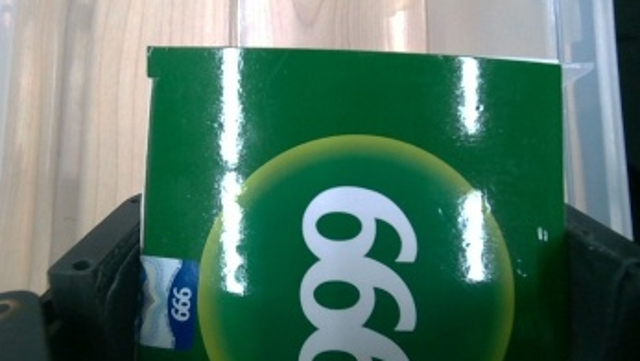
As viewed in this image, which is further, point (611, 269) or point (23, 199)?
point (23, 199)

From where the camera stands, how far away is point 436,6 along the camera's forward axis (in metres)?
0.196

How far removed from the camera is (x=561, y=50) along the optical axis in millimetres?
202

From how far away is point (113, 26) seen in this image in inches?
7.46

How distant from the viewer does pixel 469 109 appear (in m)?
0.073

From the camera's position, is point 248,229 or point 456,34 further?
point 456,34

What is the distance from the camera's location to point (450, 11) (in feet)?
0.643

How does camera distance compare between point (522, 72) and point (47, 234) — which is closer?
point (522, 72)

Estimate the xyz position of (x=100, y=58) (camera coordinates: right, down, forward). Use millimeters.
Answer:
(-106, -59, 188)

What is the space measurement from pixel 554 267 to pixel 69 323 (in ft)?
0.277

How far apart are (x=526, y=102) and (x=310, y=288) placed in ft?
0.166

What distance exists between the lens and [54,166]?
0.182 meters

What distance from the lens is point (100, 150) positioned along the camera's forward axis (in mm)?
183

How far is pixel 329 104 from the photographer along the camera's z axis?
71mm

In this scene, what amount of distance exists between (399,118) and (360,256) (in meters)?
0.025

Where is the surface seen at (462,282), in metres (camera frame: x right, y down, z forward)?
(0.025, 0.018, 0.071)

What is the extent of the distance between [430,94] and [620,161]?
182 mm

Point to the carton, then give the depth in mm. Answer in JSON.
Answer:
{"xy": [356, 150], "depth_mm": 71}
